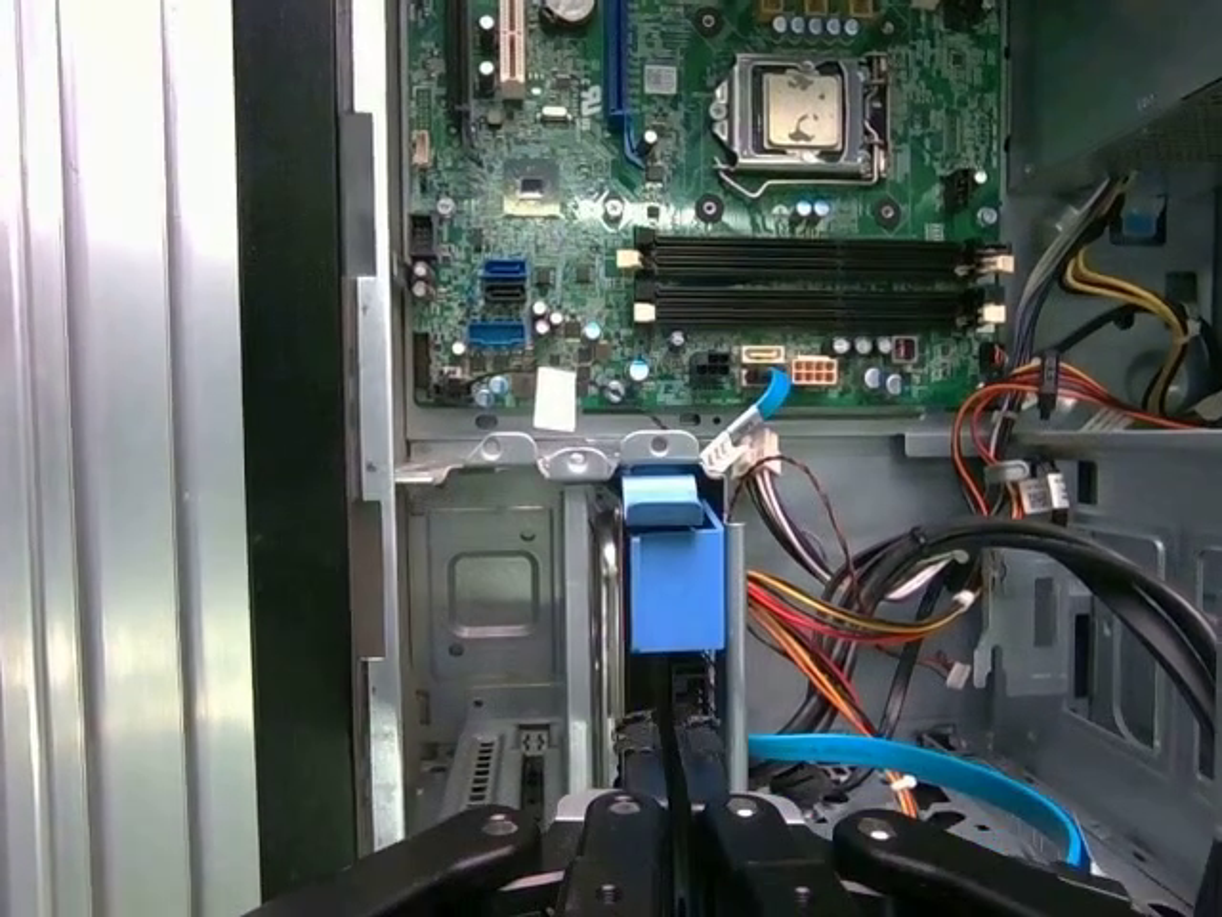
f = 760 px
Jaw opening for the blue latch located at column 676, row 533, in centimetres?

Approx. 2.2cm

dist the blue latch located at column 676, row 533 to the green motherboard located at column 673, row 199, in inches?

Approx. 7.2in

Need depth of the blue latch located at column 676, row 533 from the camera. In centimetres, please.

Approx. 16.8cm

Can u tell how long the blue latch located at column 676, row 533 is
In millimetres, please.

Approx. 40mm

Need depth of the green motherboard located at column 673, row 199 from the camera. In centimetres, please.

Approx. 30.4cm

